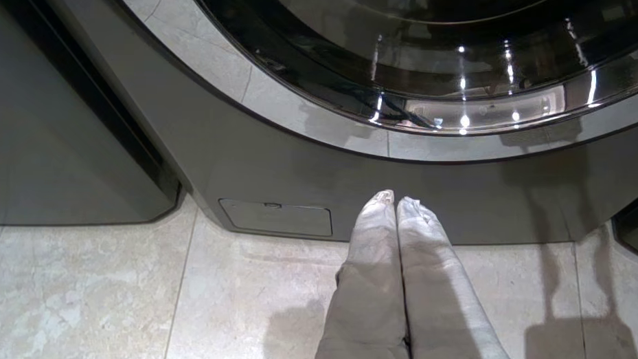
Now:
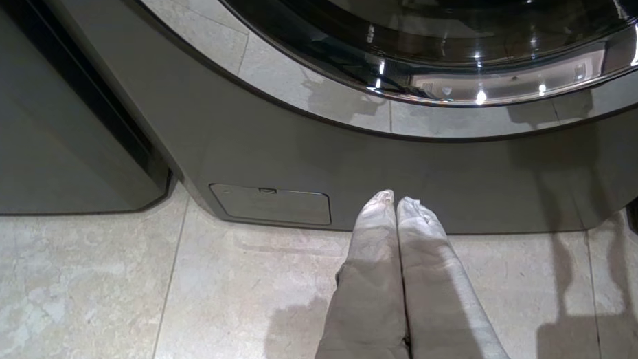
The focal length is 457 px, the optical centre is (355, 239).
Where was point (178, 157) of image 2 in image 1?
[187, 172]
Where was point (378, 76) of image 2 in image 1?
[376, 109]
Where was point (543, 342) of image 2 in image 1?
[531, 346]
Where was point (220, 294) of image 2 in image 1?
[227, 301]
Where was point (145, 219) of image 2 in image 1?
[156, 229]
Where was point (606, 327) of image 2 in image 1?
[591, 333]
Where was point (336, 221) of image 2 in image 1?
[337, 232]
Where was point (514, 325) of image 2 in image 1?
[505, 331]
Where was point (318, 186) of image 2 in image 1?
[320, 201]
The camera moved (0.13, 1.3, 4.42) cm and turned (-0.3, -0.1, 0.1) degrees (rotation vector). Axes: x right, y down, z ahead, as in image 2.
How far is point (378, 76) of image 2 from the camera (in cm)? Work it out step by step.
Match in image 1: (376, 109)
Lens distortion: small
With the camera's turn undone = (376, 109) rotated by (0.3, 0.1, -0.1) degrees = (377, 106)
Shift in y = 106 − 76 = 30 px
Pixels from centre = 106 − 239 = -133 px
Depth = (focal length × move down − pixels from centre × move ahead) / shift = (457 × 1.3 − (-133) × 4.42) / 30 = (594.1 − (-587.86)) / 30 = 1181.96 / 30 = 39.4 cm
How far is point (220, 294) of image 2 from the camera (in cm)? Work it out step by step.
Match in image 1: (227, 301)
Lens distortion: small
With the camera's turn undone = (227, 301) rotated by (0.3, 0.1, -0.1) degrees = (228, 299)
Shift in x = 228 − 220 = 8 px, too small to triangulate
Depth by eye ≈ 72.6 cm
